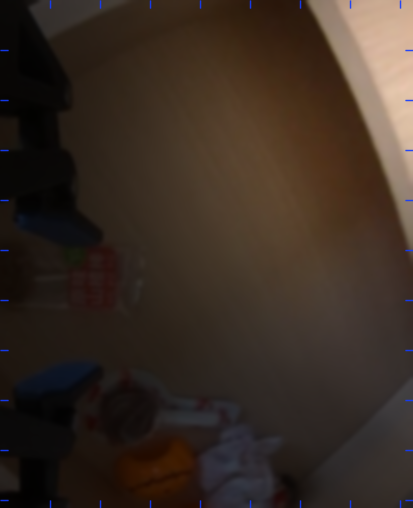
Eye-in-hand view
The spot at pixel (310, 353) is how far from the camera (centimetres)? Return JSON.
{"value_cm": 31.5}
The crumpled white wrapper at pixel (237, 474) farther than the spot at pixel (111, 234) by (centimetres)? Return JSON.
{"value_cm": 4.9}
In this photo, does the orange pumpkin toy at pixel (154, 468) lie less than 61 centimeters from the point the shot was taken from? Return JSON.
{"value": true}
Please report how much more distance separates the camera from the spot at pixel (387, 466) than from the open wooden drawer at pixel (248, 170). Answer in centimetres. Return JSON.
{"value_cm": 4.6}
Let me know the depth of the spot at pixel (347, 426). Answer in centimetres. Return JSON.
{"value_cm": 34.9}
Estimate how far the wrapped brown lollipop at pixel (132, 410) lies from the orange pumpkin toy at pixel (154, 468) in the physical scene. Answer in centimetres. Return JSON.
{"value_cm": 5.0}
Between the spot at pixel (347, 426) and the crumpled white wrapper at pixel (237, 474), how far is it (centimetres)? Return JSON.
{"value_cm": 12.3}
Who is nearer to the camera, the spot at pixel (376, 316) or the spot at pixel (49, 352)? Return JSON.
{"value": "spot at pixel (49, 352)"}
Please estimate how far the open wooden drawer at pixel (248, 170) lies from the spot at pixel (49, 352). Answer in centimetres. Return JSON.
{"value_cm": 17.6}
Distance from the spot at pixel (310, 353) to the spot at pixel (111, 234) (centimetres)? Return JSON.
{"value_cm": 18.1}
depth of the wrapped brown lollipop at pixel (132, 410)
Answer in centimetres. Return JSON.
{"value_cm": 26.5}
